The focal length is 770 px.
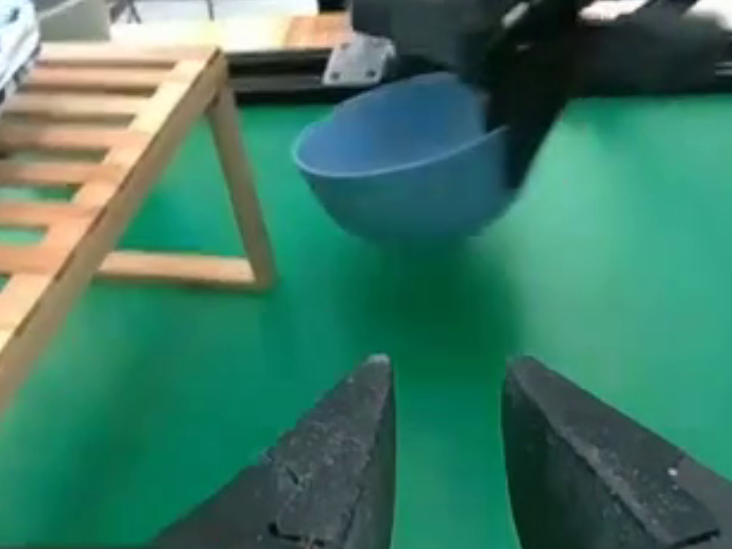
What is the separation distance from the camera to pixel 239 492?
0.068m

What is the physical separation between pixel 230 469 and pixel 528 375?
13.49 inches

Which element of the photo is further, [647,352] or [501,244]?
[501,244]

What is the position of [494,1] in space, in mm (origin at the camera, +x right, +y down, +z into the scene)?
(52, -110, 307)

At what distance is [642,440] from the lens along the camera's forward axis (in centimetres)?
7.8

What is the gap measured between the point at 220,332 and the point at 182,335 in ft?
0.080

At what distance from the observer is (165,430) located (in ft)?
1.432

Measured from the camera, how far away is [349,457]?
0.244 feet

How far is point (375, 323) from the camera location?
47.6 centimetres

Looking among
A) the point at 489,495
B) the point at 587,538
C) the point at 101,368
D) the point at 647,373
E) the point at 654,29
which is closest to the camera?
the point at 587,538

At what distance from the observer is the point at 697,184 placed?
1.761ft

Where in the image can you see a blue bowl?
(406, 163)

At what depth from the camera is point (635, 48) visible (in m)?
0.315

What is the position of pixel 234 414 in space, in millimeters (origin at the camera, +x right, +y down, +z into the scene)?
(-74, 78, 439)

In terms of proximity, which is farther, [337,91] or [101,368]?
[337,91]

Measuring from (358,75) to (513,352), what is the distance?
1.031 ft

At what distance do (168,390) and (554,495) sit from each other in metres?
0.402

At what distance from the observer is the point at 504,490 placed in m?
0.386
